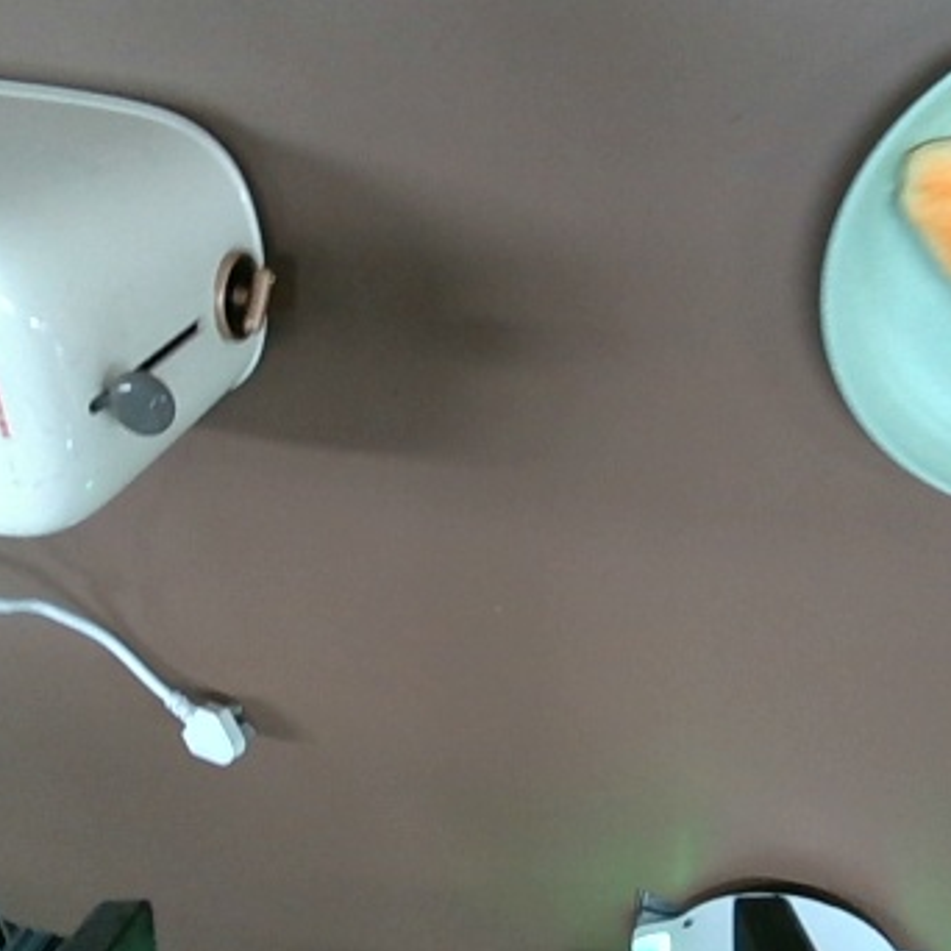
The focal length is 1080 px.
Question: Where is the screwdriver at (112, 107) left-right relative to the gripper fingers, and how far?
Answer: I don't see any screwdriver in this image.

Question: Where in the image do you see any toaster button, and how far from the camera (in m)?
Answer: (251, 290), 0.459 metres

